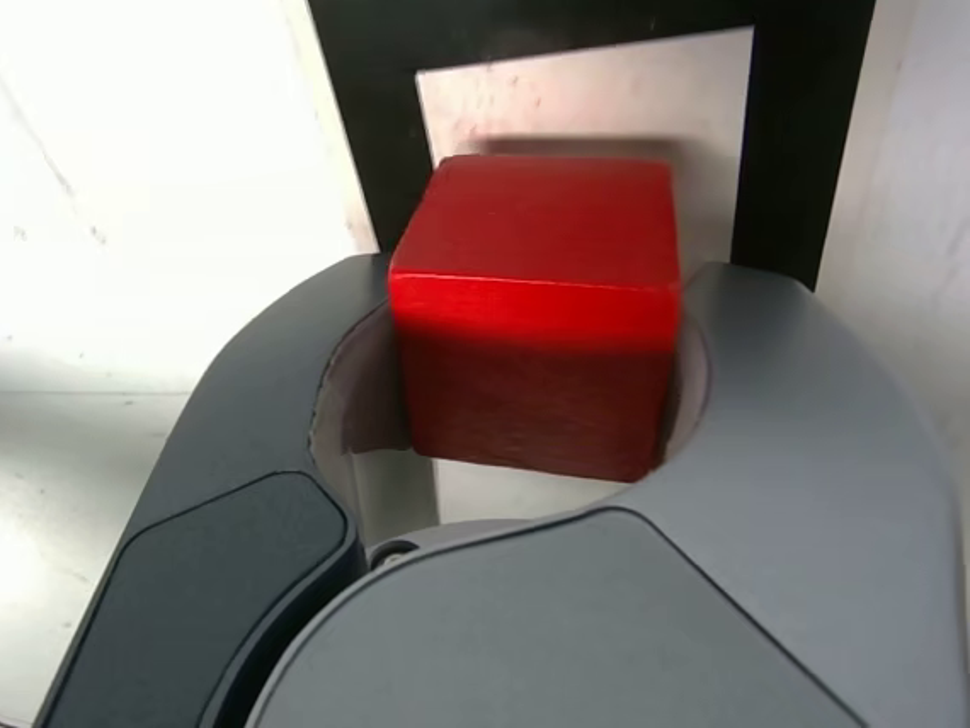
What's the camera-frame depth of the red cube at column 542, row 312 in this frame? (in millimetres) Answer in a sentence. From the viewpoint of this photo, the red cube at column 542, row 312 is 92 mm away.
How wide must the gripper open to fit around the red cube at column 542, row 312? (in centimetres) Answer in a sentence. The true width of the red cube at column 542, row 312 is 4.0 cm.
